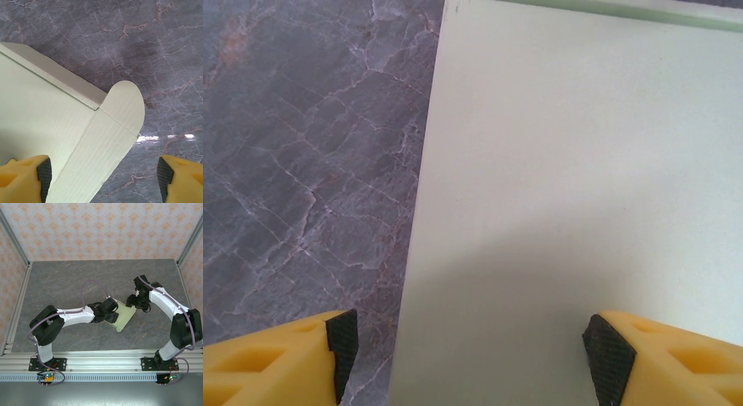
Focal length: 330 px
Find the left/right offset of the paper box seen at [574, 186] relative to the tips of the gripper.
Right by 2.9 cm.
Along the approach axis only, how far from the fingertips to the paper box seen at [574, 186]?
2.0 cm.
For the paper box seen at [574, 186], give the up-or-down offset from the gripper's boresight in the wrist image.
Up by 3.4 cm.
